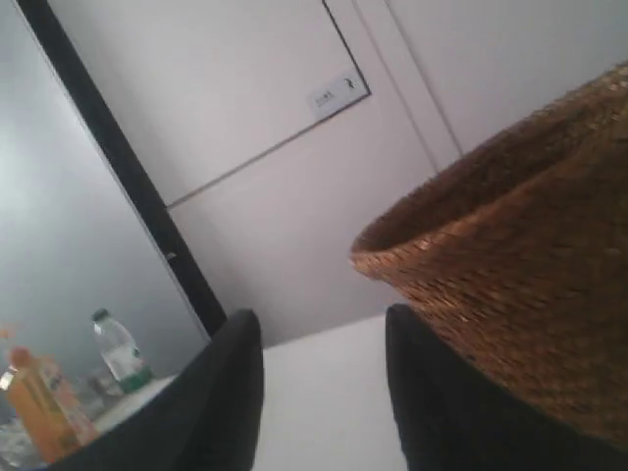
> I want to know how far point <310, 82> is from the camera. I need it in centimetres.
About 114.3 cm.
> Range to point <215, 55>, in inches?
Looks like 48.0 in.
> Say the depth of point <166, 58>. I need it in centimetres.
It's 126.6 cm away.
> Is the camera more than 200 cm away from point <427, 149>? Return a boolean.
false
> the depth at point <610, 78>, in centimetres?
Depth: 38.4 cm.
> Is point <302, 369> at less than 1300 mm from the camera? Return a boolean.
true
